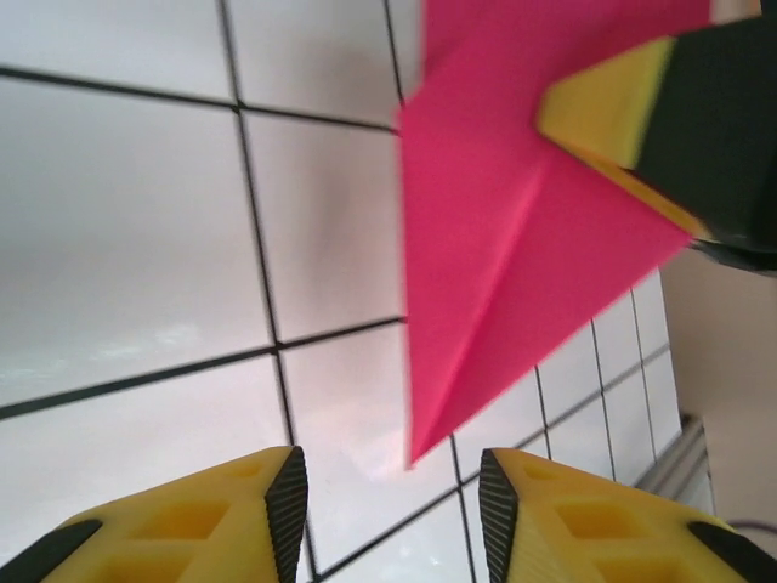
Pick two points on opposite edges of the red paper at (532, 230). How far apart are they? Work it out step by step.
True size ≈ 8.8 cm
Edges: (404, 230), (681, 230)
Size in pixels = 681 - 404 = 277 px
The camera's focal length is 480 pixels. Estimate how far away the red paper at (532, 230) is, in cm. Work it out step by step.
Distance from the camera = focal length · true size / size in pixels = 480 · 8.8 / 277 = 15.2 cm
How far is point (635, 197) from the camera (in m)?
0.150
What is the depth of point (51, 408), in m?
0.144
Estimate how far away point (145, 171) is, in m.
0.169
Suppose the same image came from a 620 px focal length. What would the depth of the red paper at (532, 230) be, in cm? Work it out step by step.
Distance from the camera = focal length · true size / size in pixels = 620 · 8.8 / 277 = 19.7 cm
